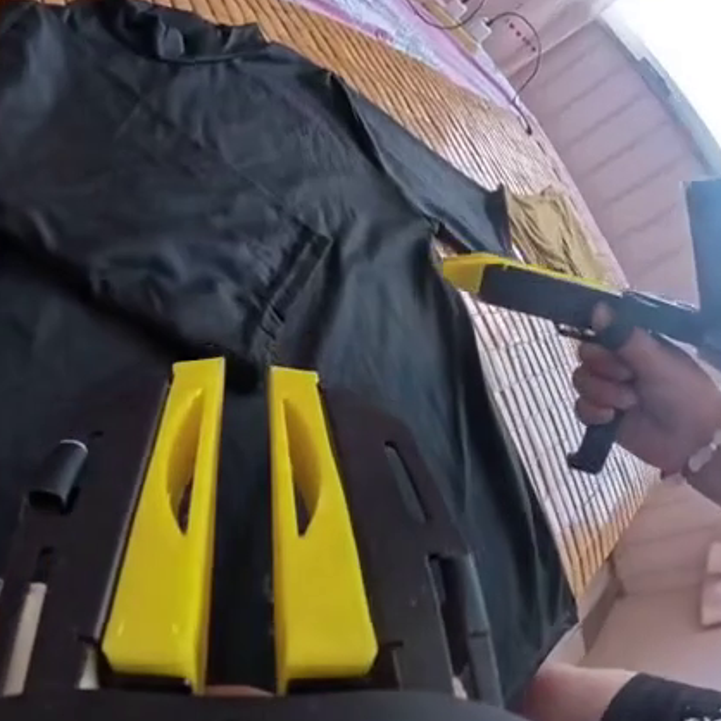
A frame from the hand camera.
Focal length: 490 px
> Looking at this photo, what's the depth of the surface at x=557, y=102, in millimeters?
Approximately 1735 mm.
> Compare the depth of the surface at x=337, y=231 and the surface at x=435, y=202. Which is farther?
Probably the surface at x=435, y=202.
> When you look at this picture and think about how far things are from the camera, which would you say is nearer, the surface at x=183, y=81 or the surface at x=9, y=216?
The surface at x=9, y=216, I think.
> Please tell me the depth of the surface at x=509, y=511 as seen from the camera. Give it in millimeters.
439 mm.
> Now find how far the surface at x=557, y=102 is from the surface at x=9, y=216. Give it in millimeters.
Around 2045 mm, point to point.
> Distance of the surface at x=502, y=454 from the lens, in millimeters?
452 mm, roughly.
